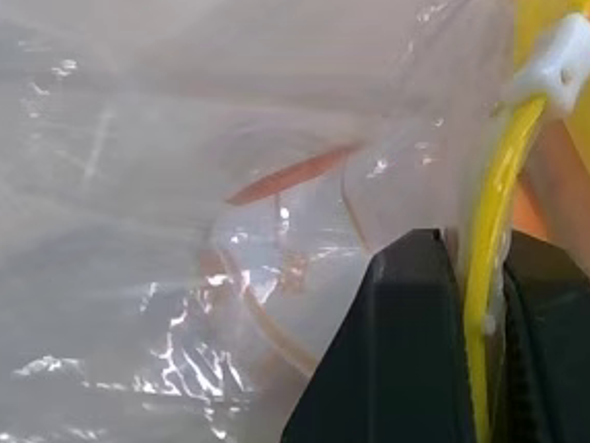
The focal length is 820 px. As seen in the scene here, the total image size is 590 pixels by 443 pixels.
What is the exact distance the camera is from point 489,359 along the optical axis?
0.074 m

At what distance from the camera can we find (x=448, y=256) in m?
0.079

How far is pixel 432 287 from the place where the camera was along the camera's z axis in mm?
74

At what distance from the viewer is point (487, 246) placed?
0.076m

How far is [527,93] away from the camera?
83 mm

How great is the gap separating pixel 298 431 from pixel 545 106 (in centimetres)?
4.2

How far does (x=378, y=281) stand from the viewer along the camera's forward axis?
0.076 m

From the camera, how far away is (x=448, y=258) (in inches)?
3.12

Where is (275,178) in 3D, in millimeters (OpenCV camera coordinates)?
(-4, -11, 209)

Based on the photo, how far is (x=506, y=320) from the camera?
7.4cm

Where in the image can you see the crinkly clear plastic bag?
(168, 174)

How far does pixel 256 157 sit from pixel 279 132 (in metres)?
0.011

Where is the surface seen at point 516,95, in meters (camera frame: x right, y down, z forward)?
(0.023, -0.013, 0.083)
